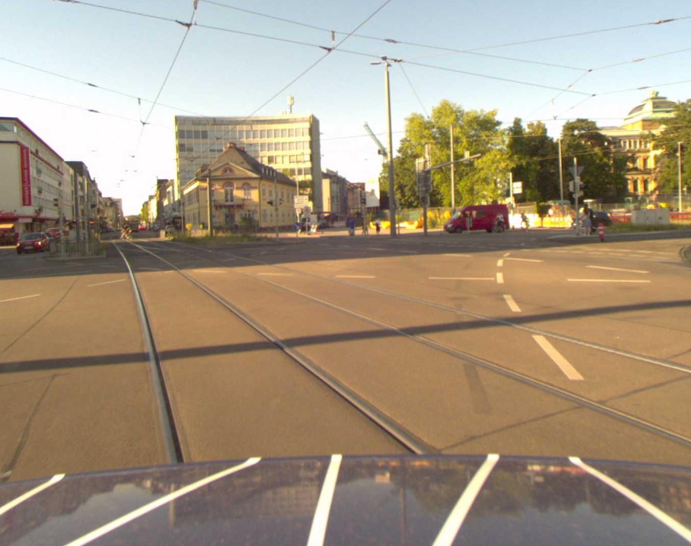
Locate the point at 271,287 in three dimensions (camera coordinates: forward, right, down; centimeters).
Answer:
(1163, -186, 33)

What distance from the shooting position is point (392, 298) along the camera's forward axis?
9713 mm

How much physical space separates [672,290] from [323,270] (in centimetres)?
894

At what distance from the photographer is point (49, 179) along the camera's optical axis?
76.0 metres

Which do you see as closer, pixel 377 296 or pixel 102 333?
pixel 102 333

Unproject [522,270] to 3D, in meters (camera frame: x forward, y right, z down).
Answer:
(12.89, 4.86, -0.12)

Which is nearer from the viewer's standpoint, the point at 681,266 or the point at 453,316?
the point at 453,316

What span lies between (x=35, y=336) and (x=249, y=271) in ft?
27.6

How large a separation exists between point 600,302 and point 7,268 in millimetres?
22785

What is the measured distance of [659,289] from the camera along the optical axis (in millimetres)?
9509

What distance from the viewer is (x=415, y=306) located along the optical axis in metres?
8.81

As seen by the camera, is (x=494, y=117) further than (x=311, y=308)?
Yes

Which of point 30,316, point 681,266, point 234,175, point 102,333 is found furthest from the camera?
point 234,175

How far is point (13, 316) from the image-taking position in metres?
8.91

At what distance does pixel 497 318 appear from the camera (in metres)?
7.56

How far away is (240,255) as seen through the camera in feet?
72.2

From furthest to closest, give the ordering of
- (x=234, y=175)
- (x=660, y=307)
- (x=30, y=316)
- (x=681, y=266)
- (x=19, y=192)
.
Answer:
1. (x=234, y=175)
2. (x=19, y=192)
3. (x=681, y=266)
4. (x=30, y=316)
5. (x=660, y=307)

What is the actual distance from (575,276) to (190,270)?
12.0 m

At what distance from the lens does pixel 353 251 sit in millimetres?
22708

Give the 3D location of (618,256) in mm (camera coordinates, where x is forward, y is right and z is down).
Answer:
(15785, 9173, -610)

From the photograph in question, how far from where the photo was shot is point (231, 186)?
7383cm

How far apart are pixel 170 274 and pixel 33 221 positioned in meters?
62.2

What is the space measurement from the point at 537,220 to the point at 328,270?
40.1m
